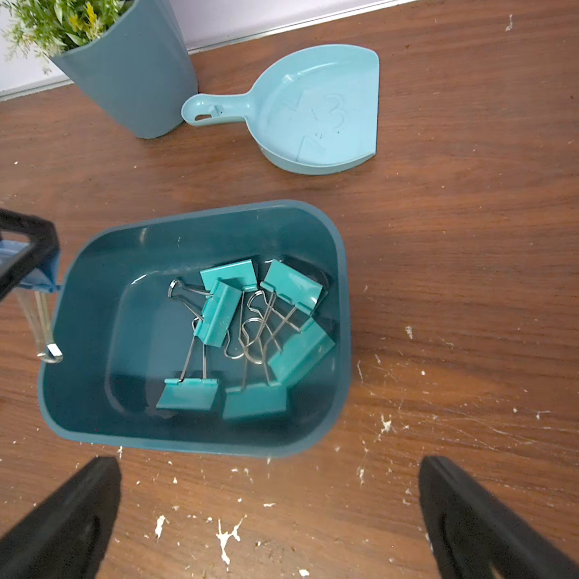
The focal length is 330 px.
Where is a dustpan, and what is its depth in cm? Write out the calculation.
Position in the image: (306, 109)
Endpoints: (182, 109), (377, 109)
Size in pixels = 377 - 182 = 195 px
Actual size: about 20.9 cm
Distance from the camera = focal length * actual size / size in pixels = 330 * 20.9 / 195 = 35.4 cm
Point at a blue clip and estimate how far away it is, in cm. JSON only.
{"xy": [46, 280], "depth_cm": 19.5}
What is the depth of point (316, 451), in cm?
24.7
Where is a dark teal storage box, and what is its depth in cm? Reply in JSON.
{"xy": [123, 330], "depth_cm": 33.2}
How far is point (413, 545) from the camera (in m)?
0.21
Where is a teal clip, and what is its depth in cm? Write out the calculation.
Position in the image: (290, 365)
Endpoints: (276, 378), (323, 330)
Size in pixels = sqrt((323 - 276)^2 + (378 - 330)^2) = 67 px
Actual size: about 5.2 cm
Distance from the camera = focal length * actual size / size in pixels = 330 * 5.2 / 67 = 25.6 cm
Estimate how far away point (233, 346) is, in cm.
29.0
